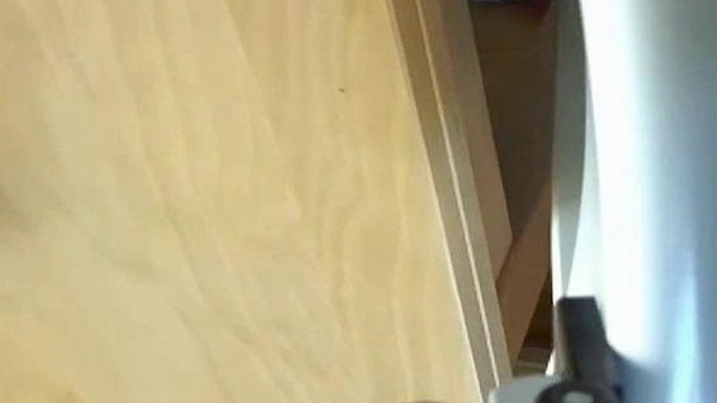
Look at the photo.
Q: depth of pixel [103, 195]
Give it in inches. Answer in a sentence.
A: Judging by eye, pixel [103, 195] is 17.1 in from the camera.
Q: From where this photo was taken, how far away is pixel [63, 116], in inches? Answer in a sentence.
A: Pixel [63, 116] lies at roughly 16.2 in from the camera.
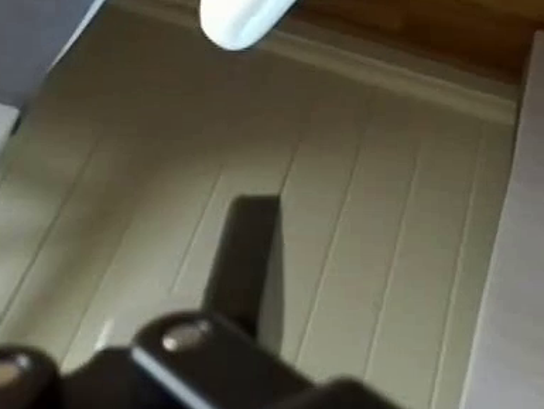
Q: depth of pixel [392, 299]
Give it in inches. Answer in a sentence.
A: Judging by eye, pixel [392, 299] is 53.0 in from the camera.
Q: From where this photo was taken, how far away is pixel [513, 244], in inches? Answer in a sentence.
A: Pixel [513, 244] lies at roughly 49.4 in from the camera.
